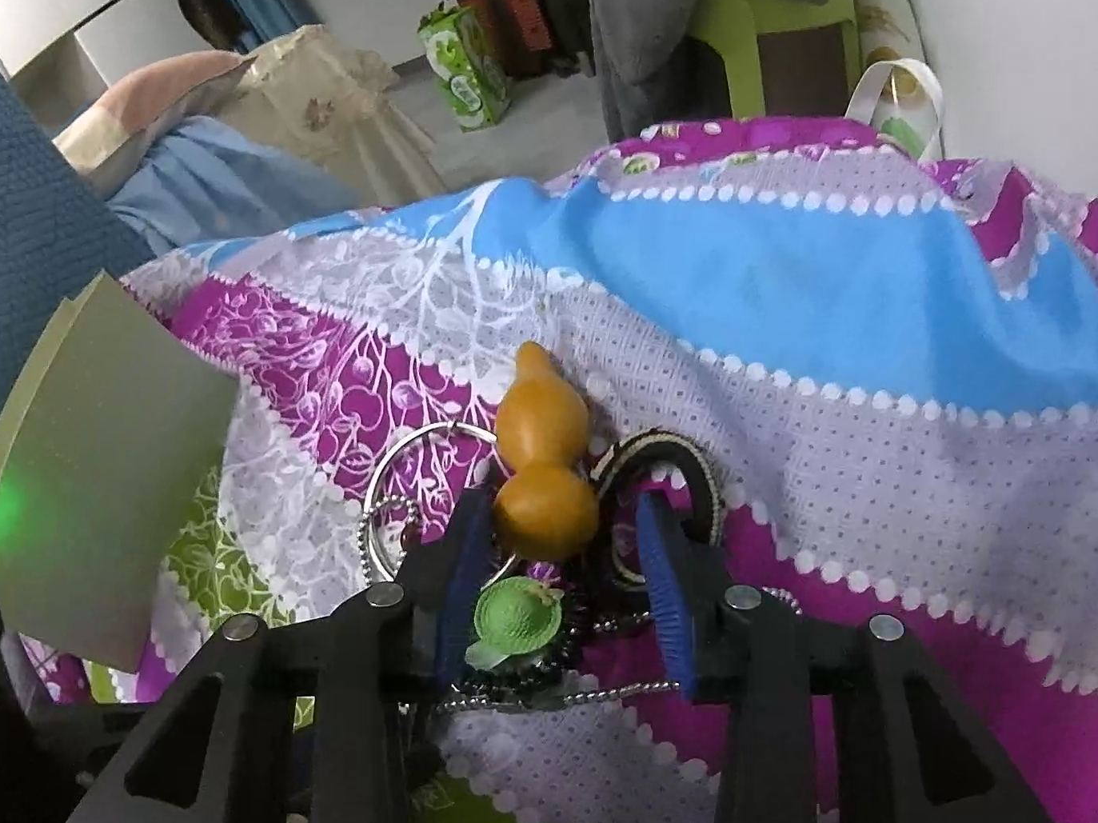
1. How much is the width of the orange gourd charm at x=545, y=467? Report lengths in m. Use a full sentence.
A grasp on the orange gourd charm at x=545, y=467 requires a jaw opening of about 0.024 m.
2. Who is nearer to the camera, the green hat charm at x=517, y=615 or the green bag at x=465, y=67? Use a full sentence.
Looking at the green hat charm at x=517, y=615 and the green bag at x=465, y=67, what sits nearer the lens is the green hat charm.
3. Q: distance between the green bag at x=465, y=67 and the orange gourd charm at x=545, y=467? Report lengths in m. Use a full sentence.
As the crow flies, the green bag at x=465, y=67 to the orange gourd charm at x=545, y=467 is 1.305 m.
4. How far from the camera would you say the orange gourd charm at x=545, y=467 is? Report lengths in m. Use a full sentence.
The distance between the lens and the orange gourd charm at x=545, y=467 is 0.122 m.
